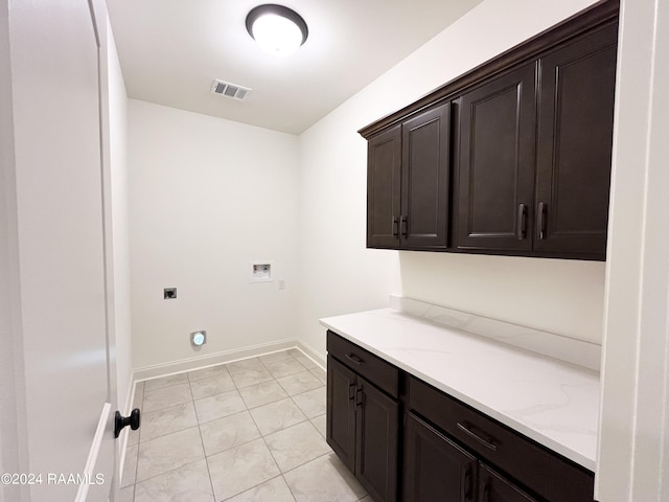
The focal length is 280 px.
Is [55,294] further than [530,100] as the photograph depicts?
No

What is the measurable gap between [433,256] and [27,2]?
1927mm

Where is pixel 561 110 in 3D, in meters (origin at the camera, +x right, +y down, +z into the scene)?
(0.87, -0.54, 1.07)

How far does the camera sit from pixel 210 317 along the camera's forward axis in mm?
3203

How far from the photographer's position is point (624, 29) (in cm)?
34

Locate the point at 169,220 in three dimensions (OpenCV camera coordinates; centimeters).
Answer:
(-173, -32, 296)

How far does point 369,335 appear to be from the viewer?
161 cm

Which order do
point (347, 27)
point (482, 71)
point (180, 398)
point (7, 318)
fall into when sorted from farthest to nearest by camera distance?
1. point (180, 398)
2. point (347, 27)
3. point (482, 71)
4. point (7, 318)

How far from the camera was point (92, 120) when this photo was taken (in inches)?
25.3

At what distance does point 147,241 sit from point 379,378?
267 cm

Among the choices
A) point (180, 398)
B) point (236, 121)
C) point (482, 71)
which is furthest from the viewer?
point (236, 121)

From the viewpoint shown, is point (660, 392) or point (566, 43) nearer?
point (660, 392)

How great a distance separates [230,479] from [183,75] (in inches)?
117

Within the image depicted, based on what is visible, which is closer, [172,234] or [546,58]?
[546,58]

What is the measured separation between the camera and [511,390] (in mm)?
1049

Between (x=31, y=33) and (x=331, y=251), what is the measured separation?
2.74 m

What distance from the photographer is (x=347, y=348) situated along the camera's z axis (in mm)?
1662

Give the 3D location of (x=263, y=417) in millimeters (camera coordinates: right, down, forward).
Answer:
(-576, 1361, 2299)

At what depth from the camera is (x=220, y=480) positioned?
1708 mm

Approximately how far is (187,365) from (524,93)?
3616 mm

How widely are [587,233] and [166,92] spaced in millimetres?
3249

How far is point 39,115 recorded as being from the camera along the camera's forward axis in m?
0.35

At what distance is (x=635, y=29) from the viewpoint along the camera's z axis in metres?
0.33
